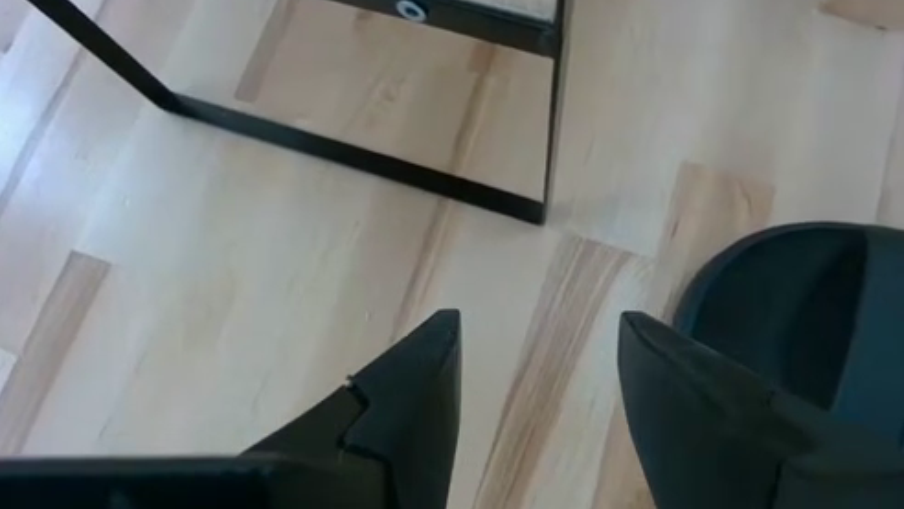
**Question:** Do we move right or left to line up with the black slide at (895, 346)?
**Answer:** Right.

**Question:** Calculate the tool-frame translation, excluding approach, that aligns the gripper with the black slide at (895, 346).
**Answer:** 12.8 cm to the right; 4.9 cm down.

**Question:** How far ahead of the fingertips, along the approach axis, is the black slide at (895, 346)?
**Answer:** ~7.8 cm.

